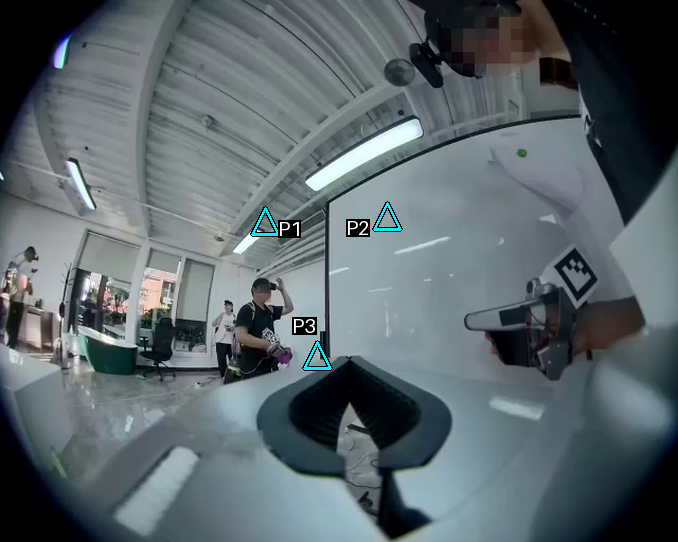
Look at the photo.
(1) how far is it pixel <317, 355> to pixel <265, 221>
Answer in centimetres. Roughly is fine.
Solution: approx 240 centimeters
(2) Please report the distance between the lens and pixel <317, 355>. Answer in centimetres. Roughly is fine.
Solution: Estimated at 249 centimeters.
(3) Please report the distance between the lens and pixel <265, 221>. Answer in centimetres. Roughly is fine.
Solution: It's about 246 centimeters away.
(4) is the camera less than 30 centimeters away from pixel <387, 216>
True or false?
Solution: False.
